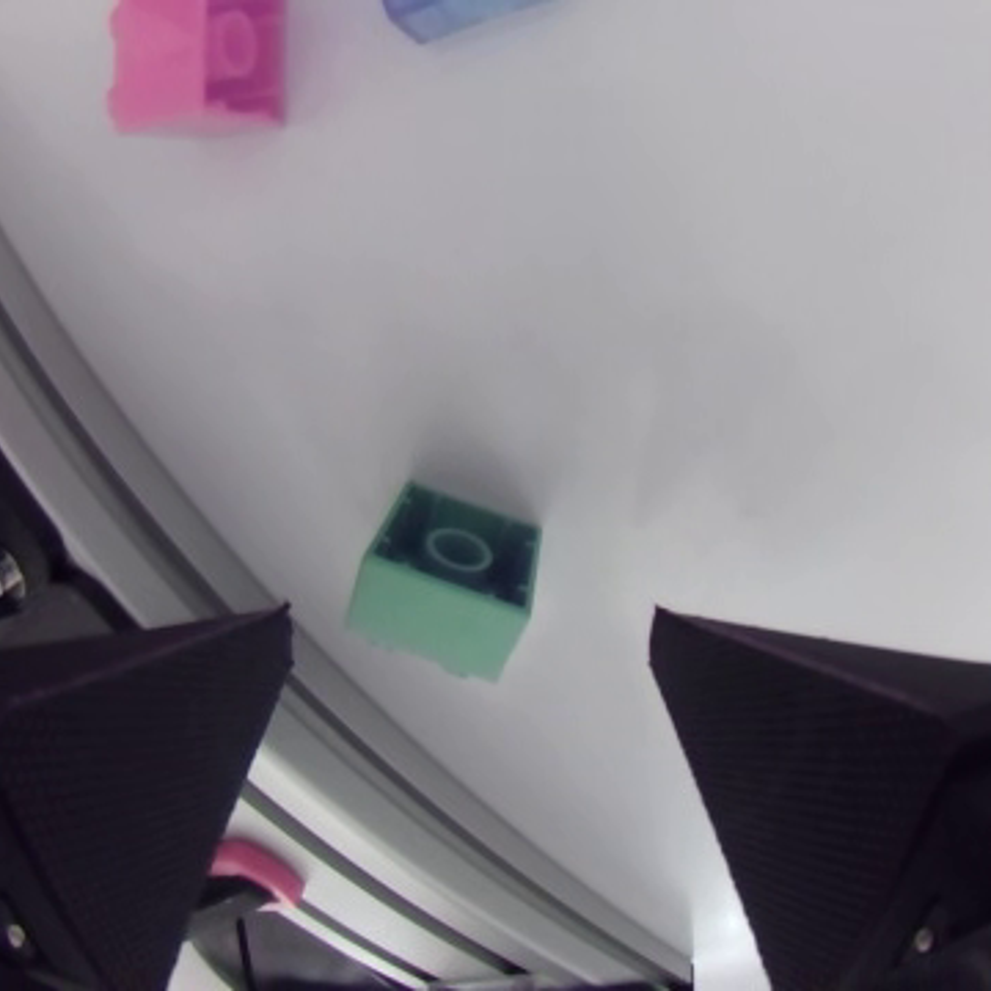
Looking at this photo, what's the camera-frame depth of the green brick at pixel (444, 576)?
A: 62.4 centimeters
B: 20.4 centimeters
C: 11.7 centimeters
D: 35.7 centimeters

C

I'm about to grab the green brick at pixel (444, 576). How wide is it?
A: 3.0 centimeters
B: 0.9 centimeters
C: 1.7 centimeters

A

